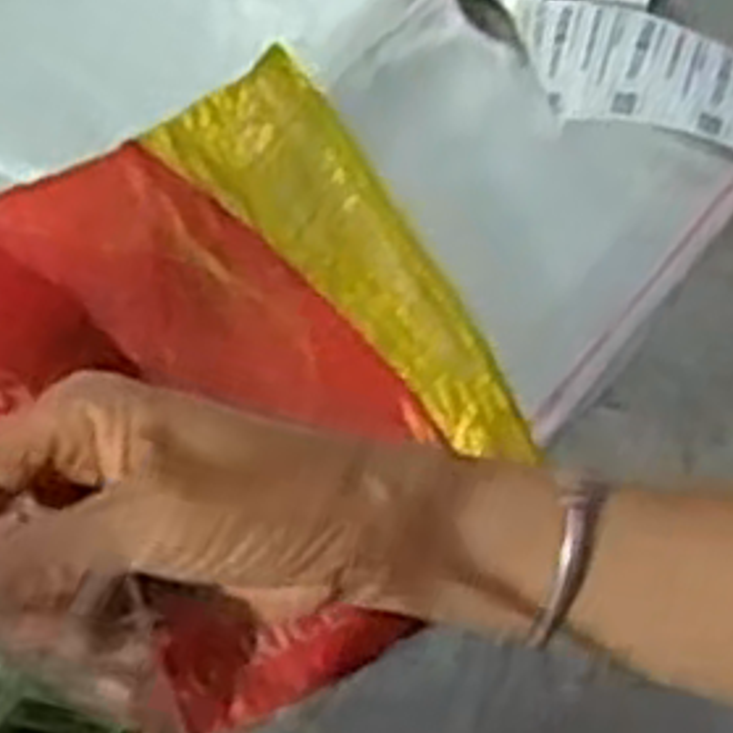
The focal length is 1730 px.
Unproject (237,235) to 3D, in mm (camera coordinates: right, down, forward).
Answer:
(-59, -60, 804)

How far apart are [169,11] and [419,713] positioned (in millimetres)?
435

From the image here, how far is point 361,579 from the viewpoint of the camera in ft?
1.53

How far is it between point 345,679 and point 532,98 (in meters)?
0.33

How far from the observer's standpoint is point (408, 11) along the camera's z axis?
94.2 centimetres

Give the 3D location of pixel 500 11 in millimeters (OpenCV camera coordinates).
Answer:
(71, -186, 933)

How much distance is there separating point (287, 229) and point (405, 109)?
4.80 inches

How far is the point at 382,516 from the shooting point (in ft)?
1.49

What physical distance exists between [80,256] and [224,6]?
0.23 m

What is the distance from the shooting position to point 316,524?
0.44 meters

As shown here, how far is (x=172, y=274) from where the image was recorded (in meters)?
0.80

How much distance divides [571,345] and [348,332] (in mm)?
178

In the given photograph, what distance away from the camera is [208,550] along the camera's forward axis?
1.420ft

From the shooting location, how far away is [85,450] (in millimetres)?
437

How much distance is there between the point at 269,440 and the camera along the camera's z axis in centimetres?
44.9

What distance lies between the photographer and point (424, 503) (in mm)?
460

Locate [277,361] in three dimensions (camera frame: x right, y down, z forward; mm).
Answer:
(-41, -2, 796)

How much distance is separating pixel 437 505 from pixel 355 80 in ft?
1.56
